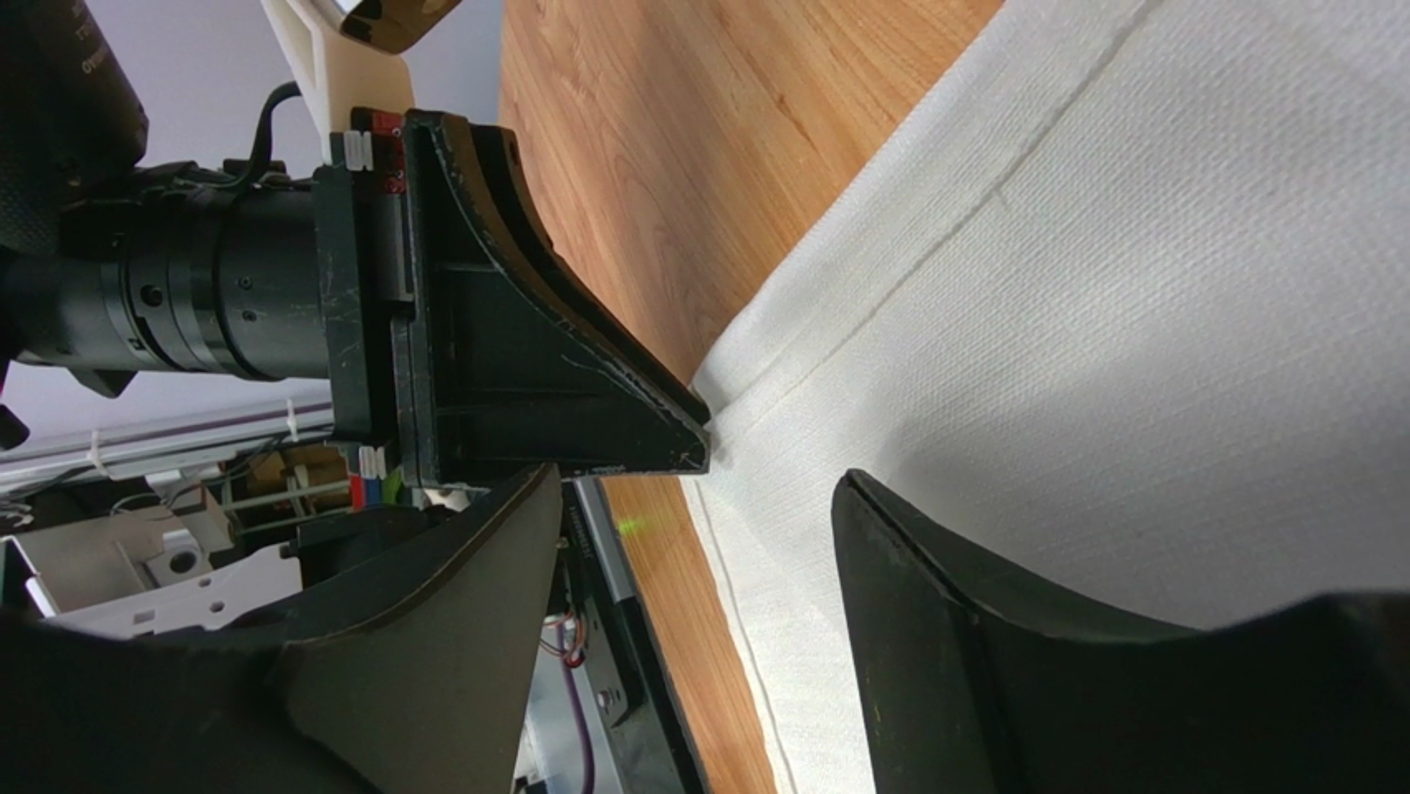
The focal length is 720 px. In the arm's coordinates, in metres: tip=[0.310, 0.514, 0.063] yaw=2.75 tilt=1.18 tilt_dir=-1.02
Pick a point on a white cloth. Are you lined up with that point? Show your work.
White cloth: pixel (1074, 330)
Spot straight below the gripper: (862, 440)
Offset right in the picture ~ 0.050 m
Offset up in the picture ~ 0.036 m
Picture right, in the arm's axes = (cos(yaw), sin(yaw)) = (cos(2.75), sin(2.75)) = (-0.924, 0.382)
Picture up, in the arm's axes = (-sin(yaw), cos(yaw)) = (-0.382, -0.924)
Move = offset right * picture right + offset up * picture up = 0.050 * (-0.924, 0.382) + 0.036 * (-0.382, -0.924) = (-0.060, -0.014) m
Goal = tip + move = (0.310, 0.514) + (-0.060, -0.014) = (0.250, 0.500) m
Length of the move = sqrt((-0.060)**2 + (-0.014)**2) = 0.062 m
Lined up (within 0.02 m)? 0.062 >= 0.02, so no
